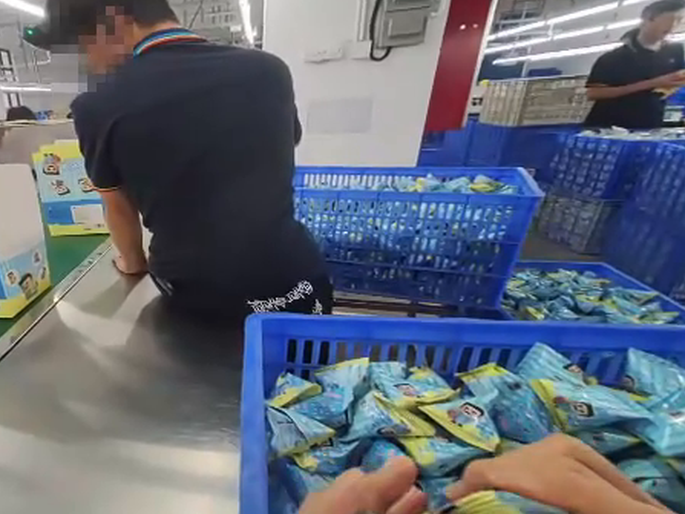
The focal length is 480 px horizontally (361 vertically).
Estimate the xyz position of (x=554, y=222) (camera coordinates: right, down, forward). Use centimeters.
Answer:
(108.4, -25.9, 352.0)

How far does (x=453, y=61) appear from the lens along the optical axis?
8.025 feet

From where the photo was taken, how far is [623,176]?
308.2 cm

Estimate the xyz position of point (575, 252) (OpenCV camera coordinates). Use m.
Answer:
(1.109, -0.027, 3.312)

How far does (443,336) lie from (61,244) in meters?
1.21

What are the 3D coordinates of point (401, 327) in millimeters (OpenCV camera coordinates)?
(58, 109, 635)

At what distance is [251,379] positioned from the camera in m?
0.47

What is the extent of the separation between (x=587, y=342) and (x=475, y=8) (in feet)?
7.28

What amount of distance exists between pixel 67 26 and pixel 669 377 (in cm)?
97.1

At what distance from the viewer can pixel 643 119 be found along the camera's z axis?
3.50 m

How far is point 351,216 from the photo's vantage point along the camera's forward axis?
139.3 centimetres

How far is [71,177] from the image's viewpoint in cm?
119.3

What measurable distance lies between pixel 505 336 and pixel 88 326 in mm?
729

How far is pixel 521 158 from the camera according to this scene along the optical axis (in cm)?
369.9

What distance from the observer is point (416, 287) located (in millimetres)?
1461

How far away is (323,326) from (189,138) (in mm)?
434

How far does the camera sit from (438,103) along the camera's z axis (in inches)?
100.31
